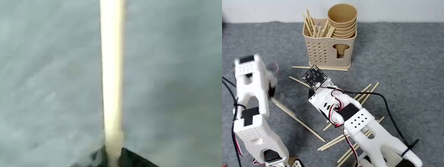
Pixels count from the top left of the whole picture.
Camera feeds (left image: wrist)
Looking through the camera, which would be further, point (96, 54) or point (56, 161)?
point (56, 161)

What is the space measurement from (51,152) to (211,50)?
102mm

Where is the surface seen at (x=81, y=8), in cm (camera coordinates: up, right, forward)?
(3.1, -1.2, 13.4)

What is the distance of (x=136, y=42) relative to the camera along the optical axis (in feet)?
0.454

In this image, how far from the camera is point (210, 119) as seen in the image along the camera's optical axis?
15.3cm

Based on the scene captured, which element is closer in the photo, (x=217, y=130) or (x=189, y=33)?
(x=189, y=33)

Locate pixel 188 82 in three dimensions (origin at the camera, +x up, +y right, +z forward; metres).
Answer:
(0.001, 0.037, 0.145)

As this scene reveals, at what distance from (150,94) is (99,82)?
25 mm

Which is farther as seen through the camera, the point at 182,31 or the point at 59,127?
the point at 59,127

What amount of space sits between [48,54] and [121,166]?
0.062 metres

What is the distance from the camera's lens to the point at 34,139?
0.171 m

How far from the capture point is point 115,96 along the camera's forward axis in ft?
0.344

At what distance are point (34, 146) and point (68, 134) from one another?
21mm

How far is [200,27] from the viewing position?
5.18 inches

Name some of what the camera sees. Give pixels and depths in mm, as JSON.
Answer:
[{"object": "wooden chopstick", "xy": [111, 46], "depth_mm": 95}]

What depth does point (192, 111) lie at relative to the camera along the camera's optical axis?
0.152 meters

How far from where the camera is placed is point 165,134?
0.527 ft

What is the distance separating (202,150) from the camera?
16.3 cm
